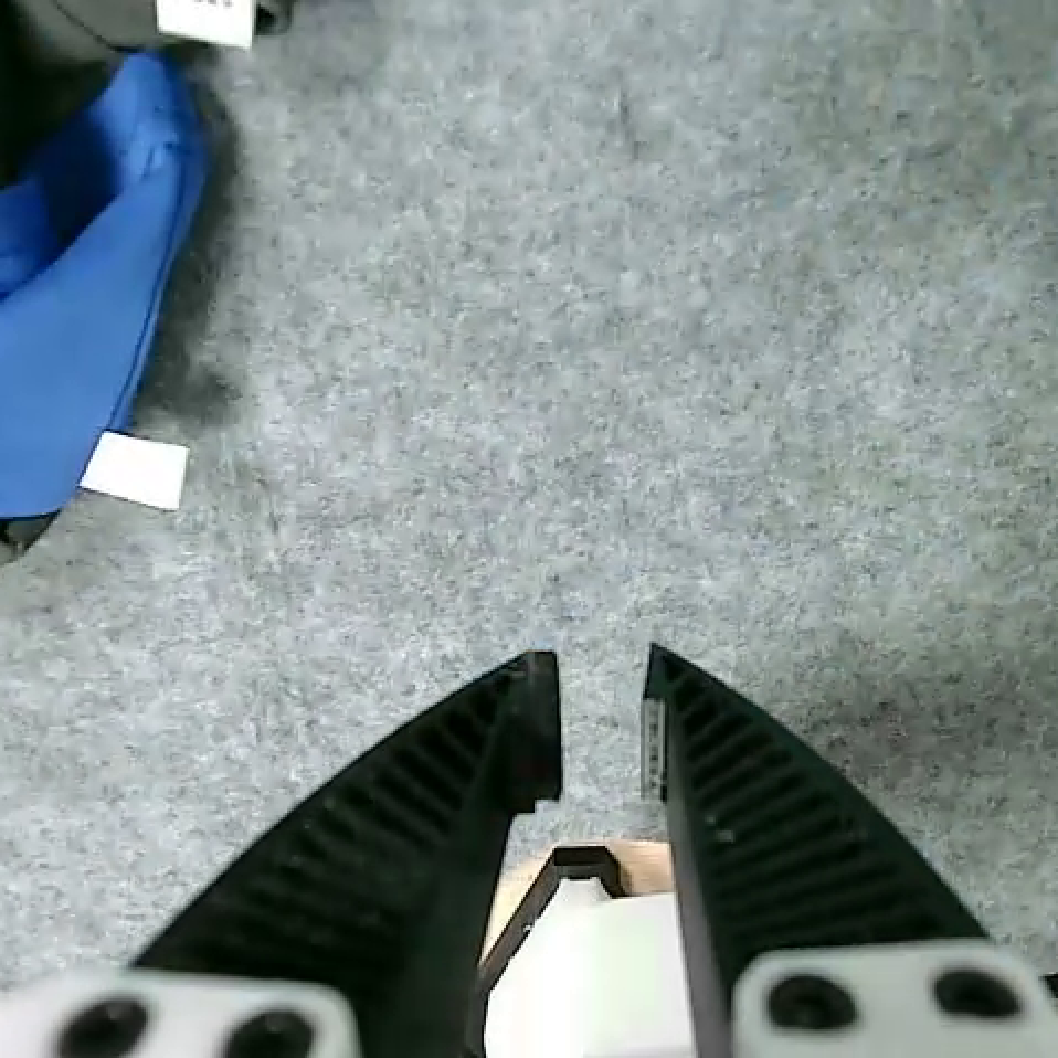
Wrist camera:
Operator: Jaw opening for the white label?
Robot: approx. 1.8 cm
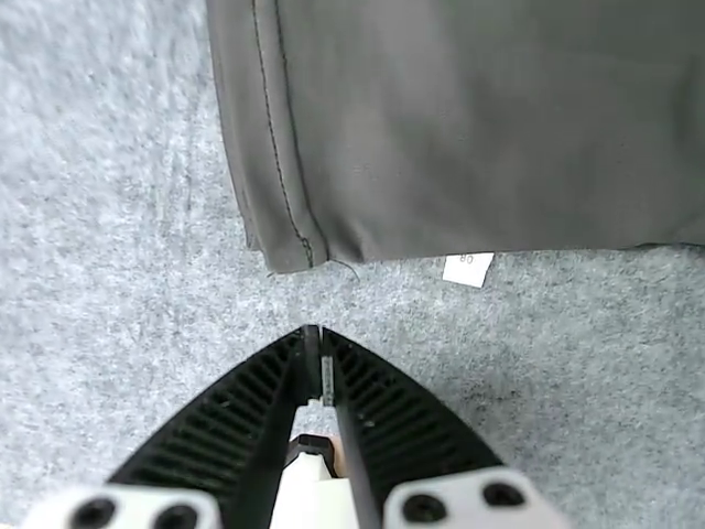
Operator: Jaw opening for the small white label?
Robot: approx. 1.6 cm
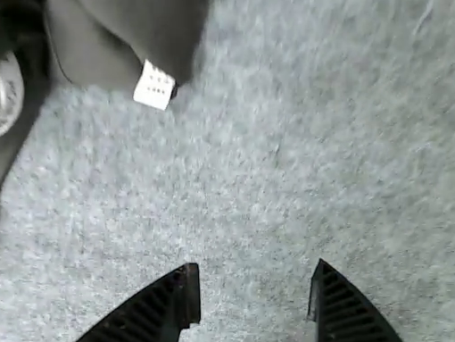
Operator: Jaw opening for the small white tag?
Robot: approx. 1.4 cm
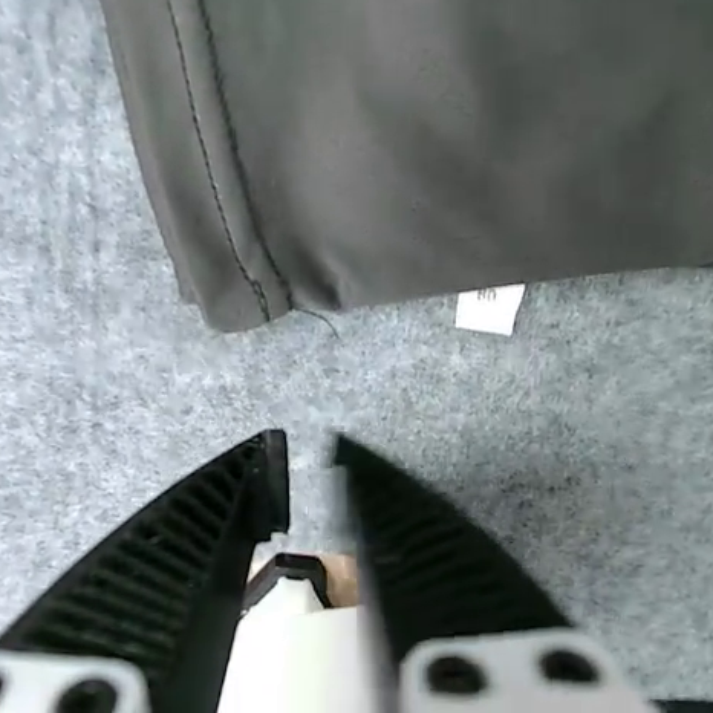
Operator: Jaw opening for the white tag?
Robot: approx. 1.6 cm
